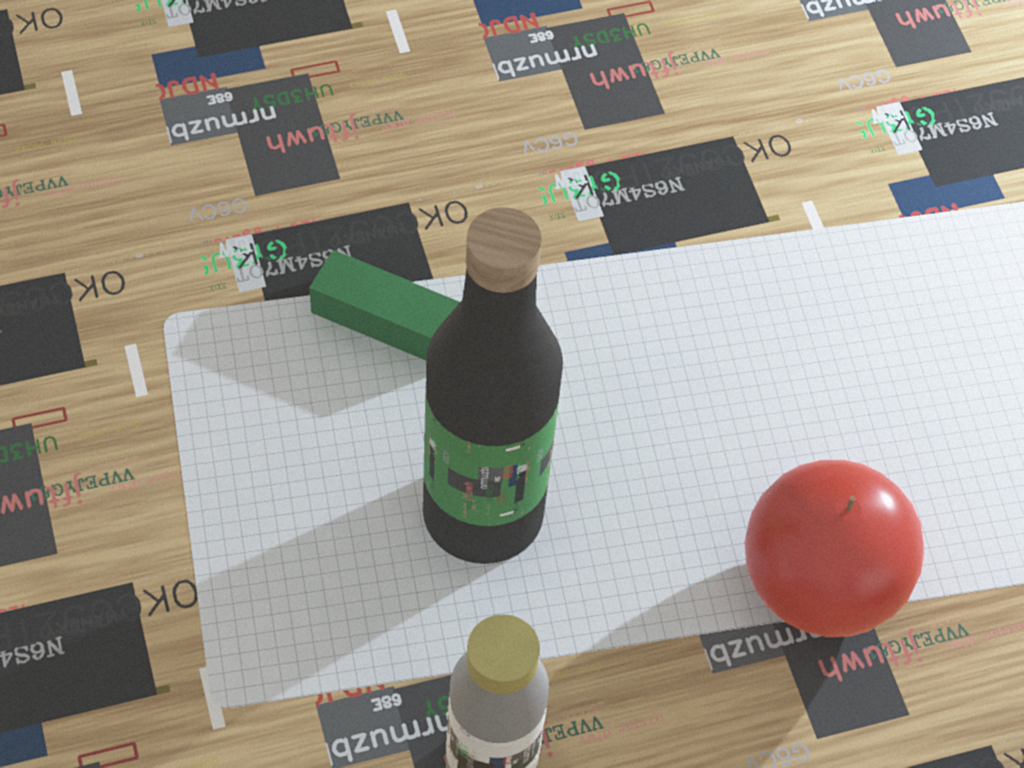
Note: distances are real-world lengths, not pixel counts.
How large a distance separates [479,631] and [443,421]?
4.15 inches

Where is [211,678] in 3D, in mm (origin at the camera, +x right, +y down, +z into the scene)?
(-140, 138, 1008)

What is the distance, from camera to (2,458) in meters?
1.064

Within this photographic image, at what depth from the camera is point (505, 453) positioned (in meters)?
0.955

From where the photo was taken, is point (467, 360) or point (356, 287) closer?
point (467, 360)

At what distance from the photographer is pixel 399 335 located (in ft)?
3.596

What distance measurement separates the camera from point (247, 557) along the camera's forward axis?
41.02 inches

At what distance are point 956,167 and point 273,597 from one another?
44.8 cm

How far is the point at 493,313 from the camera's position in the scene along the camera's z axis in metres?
0.885

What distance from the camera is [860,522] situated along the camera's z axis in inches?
38.61

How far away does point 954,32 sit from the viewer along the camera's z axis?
123.7cm

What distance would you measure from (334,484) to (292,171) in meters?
0.194

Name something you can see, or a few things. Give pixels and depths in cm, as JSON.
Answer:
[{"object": "block", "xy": [378, 304], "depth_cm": 109.4}]

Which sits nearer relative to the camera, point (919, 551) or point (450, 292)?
point (919, 551)

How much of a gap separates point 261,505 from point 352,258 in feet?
0.459

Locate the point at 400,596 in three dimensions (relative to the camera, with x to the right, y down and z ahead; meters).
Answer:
(-0.053, 0.102, 1.035)

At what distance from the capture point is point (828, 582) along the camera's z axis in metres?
0.978

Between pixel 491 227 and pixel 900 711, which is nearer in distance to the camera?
pixel 491 227
